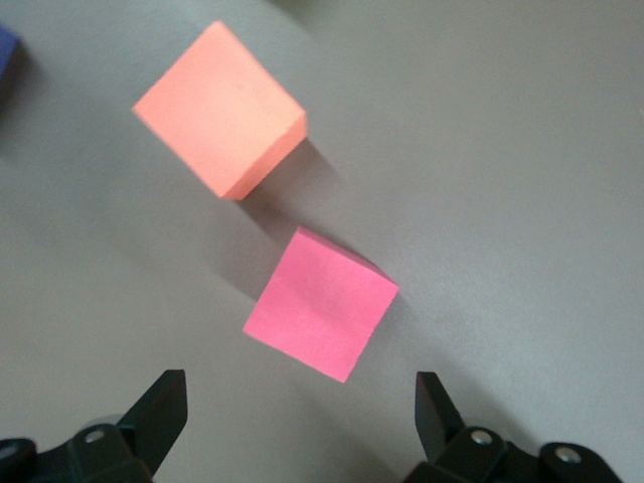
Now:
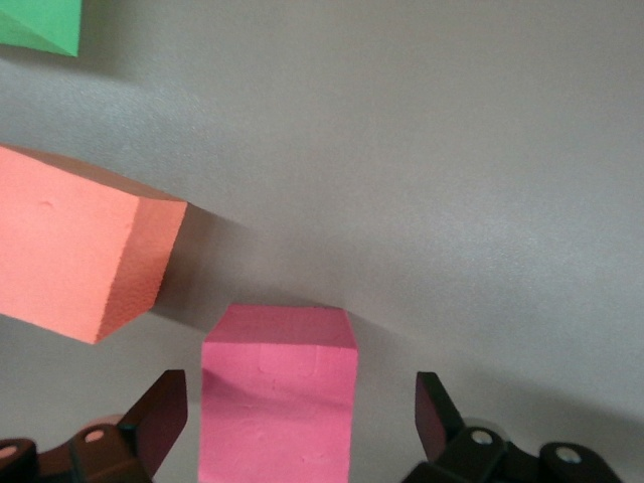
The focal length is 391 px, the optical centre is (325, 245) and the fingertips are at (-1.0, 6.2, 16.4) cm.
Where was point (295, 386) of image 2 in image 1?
[343, 293]
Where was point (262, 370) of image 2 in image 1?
[326, 271]
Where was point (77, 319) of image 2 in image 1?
[219, 175]
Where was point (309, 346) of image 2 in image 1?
[367, 270]
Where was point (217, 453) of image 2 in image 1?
[266, 316]
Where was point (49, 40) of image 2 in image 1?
out of view
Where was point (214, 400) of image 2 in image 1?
[285, 275]
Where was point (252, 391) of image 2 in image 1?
[312, 283]
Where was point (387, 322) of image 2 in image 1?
[406, 294]
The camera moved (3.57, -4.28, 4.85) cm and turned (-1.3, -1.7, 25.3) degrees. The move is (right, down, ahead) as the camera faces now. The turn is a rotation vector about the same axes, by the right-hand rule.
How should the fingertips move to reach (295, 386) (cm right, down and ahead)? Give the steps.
In image 1: (343, 293)
Lens distortion: small
Without the rotation = (343, 293) rotated by (1.3, 1.7, -25.3) degrees = (371, 270)
Disparity in y = 270 − 386 = -116 px
Pixels from centre = 270 − 245 = 25 px
Depth = (focal length × move down − pixels from centre × move ahead) / disparity = (391 × (-4.28) − 25 × 4.85) / (-116) = (-1673.48 − 121.25) / (-116) = -1794.73 / (-116) = 15.5 cm
Right of the camera = (x − centre x) × depth / focal length = (295 − 325) × 15.5 / 391 = -1.2 cm
Down from the camera = (y − centre y) × depth / focal length = (386 − 245) × 15.5 / 391 = 5.6 cm
From the fingertips = (right, down, depth) − fingertips = (-1.2, 5.6, 15.5) − (-1.0, 6.2, 16.4) = (-0.2, -0.6, -0.9) cm
Between the fingers? yes
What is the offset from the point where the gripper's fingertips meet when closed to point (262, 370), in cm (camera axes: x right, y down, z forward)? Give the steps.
In image 1: (326, 271)
Lens distortion: small
Without the rotation = (326, 271) rotated by (1.3, 1.7, -25.3) degrees = (346, 257)
Disparity in y = 257 − 370 = -113 px
Pixels from centre = 257 − 245 = 12 px
Depth = (focal length × move down − pixels from centre × move ahead) / disparity = (391 × (-4.28) − 12 × 4.85) / (-113) = (-1673.48 − 58.2) / (-113) = -1731.68 / (-113) = 15.3 cm
Right of the camera = (x − centre x) × depth / focal length = (262 − 325) × 15.3 / 391 = -2.5 cm
Down from the camera = (y − centre y) × depth / focal length = (370 − 245) × 15.3 / 391 = 4.9 cm
From the fingertips = (right, down, depth) − fingertips = (-2.5, 4.9, 15.3) − (-1.0, 6.2, 16.4) = (-1.5, -1.3, -1.1) cm
Between the fingers? maybe
